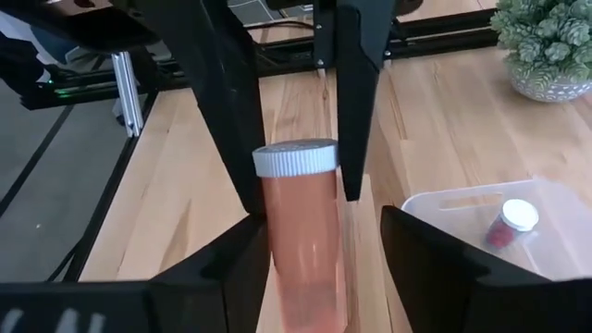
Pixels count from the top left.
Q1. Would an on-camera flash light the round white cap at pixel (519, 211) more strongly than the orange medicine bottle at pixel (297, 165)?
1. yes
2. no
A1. 2

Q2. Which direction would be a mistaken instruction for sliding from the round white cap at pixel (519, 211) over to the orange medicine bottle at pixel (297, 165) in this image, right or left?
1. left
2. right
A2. 2

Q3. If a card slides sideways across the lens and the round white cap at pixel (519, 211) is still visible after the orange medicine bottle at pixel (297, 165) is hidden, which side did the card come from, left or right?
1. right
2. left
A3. 2

